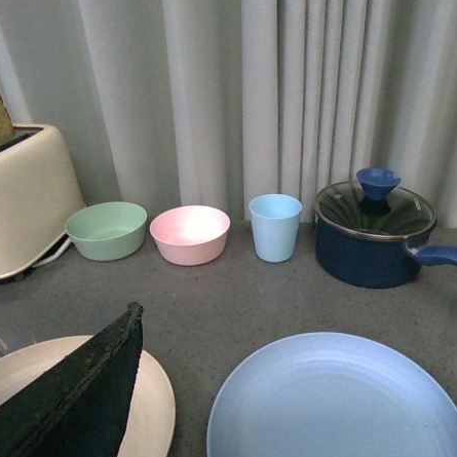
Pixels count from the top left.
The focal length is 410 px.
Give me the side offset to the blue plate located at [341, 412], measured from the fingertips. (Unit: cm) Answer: 5.4 cm right
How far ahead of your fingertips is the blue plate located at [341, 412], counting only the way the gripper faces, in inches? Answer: 6.7 in
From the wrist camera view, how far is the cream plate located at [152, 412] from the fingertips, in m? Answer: 0.315 m
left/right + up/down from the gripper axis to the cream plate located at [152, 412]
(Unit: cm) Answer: 11.6 cm left, 24.9 cm down
